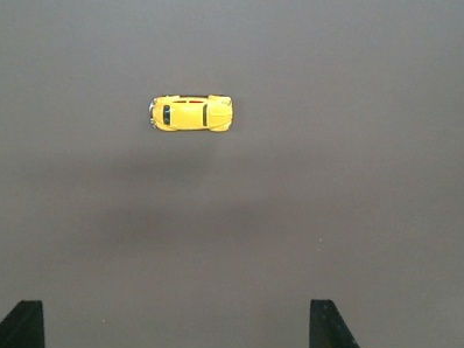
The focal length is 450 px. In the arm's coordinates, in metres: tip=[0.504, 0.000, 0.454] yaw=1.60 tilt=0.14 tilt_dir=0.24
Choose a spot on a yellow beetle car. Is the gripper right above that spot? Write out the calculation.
Yellow beetle car: at (170, 112)
Where the gripper would land: (188, 108)
Gap right in the picture: about -0.022 m
Gap up in the picture: about -0.004 m
Picture right, in the arm's axes = (cos(yaw), sin(yaw)) = (cos(1.60), sin(1.60)) = (-0.029, 1.000)
Picture up, in the arm's axes = (-sin(yaw), cos(yaw)) = (-1.000, -0.029)
Move = gap right * picture right + gap up * picture up = -0.022 * (-0.029, 1.000) + (-0.004) * (-1.000, -0.029) = (0.005, -0.022) m
New position = tip + move = (0.504, 0.000) + (0.005, -0.022) = (0.509, -0.022) m
Distance to move = sqrt(0.005^2 + (-0.022)^2) = 0.023 m
Lined up (within 0.02 m)? 0.023 >= 0.02, so no
